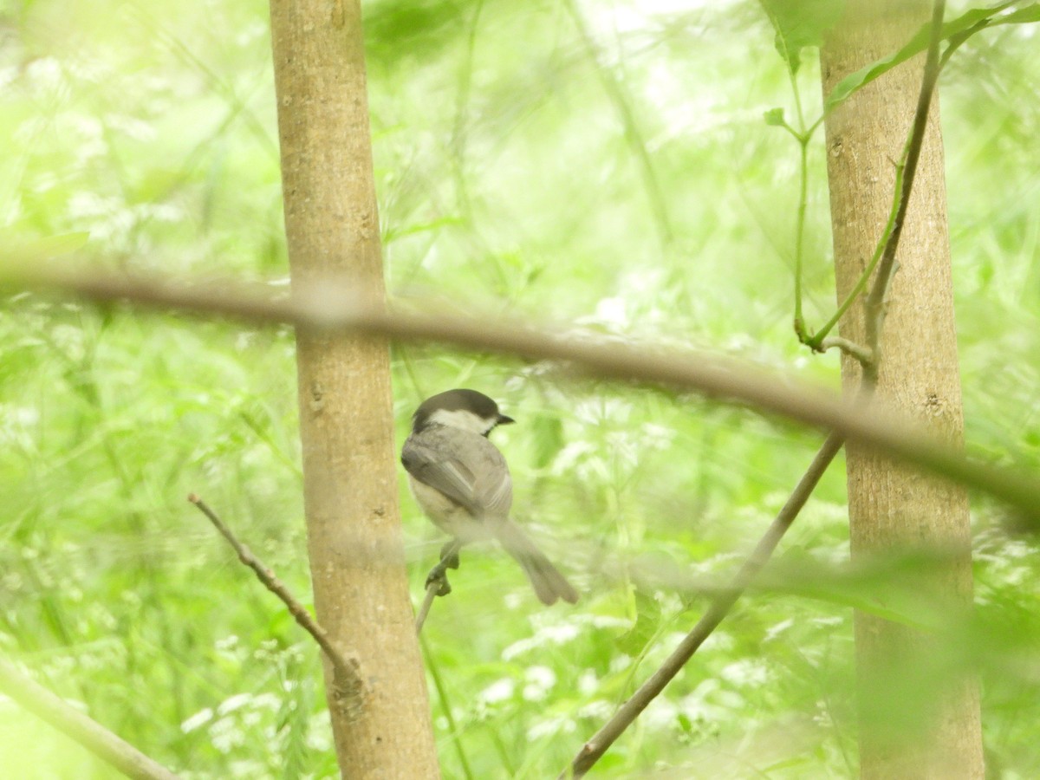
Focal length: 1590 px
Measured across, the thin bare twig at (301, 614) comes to 7 millimetres.
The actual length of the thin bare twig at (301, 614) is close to 148 millimetres.
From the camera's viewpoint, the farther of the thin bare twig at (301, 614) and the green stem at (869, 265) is the thin bare twig.
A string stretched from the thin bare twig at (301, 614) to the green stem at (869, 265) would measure 344 millimetres.
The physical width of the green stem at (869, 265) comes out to 3 millimetres.
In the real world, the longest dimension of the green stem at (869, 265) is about 97 millimetres.
